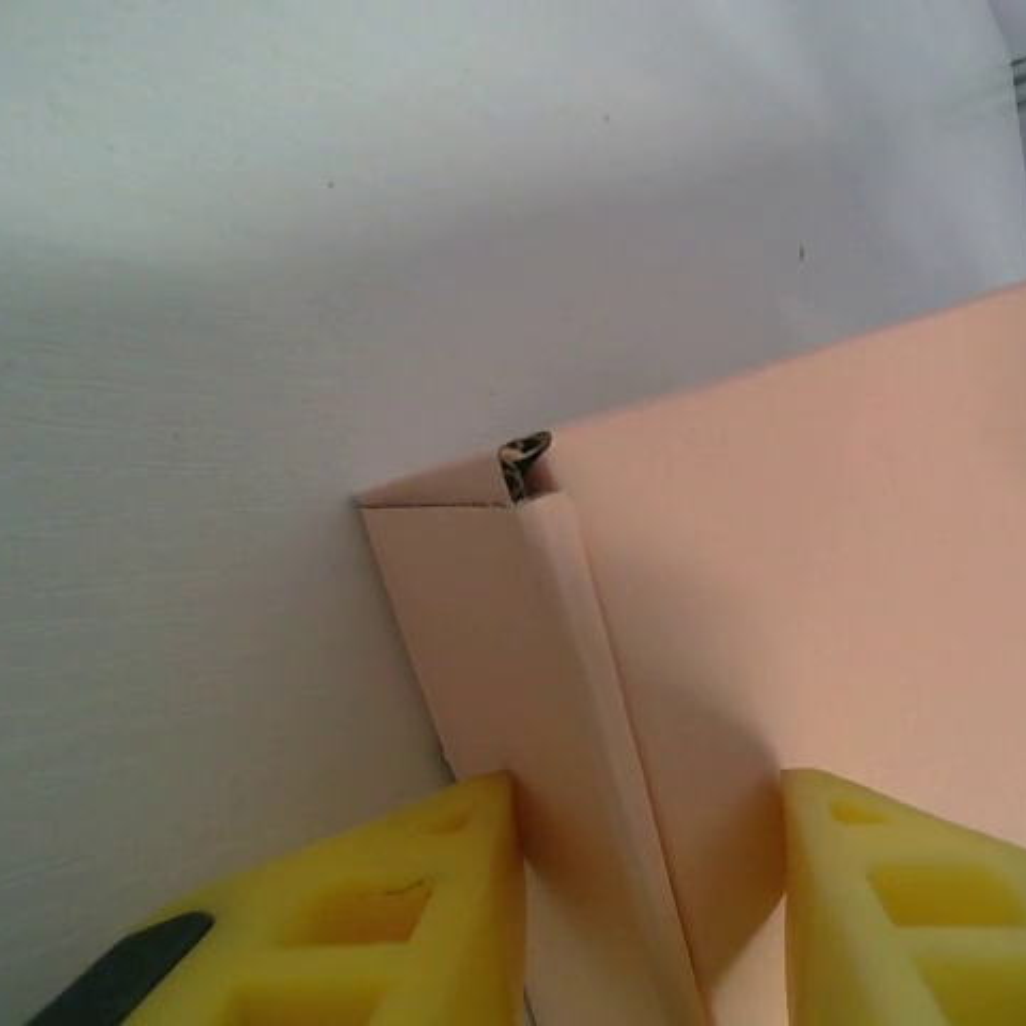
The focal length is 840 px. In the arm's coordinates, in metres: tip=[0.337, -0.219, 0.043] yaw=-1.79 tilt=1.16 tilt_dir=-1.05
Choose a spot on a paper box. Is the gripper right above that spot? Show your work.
Paper box: pixel (883, 578)
Going straight down, the gripper lands at: (636, 823)
Error right in the image ≈ 0.028 m
Error up in the image ≈ 0.029 m
Image right, in the arm's axes = (cos(yaw), sin(yaw)) = (cos(-1.79), sin(-1.79)) = (-0.217, -0.976)
Image up, in the arm's axes = (-sin(yaw), cos(yaw)) = (0.976, -0.217)
Move = error right × image right + error up × image up = 0.028 × (-0.217, -0.976) + 0.029 × (0.976, -0.217) = (0.022, -0.034) m
Goal = tip + move = (0.337, -0.219) + (0.022, -0.034) = (0.359, -0.253) m
Length of the move = √(0.022² + (-0.034)²) = 0.040 m
Lined up (within 0.02 m)? 0.040 ≥ 0.02, so no
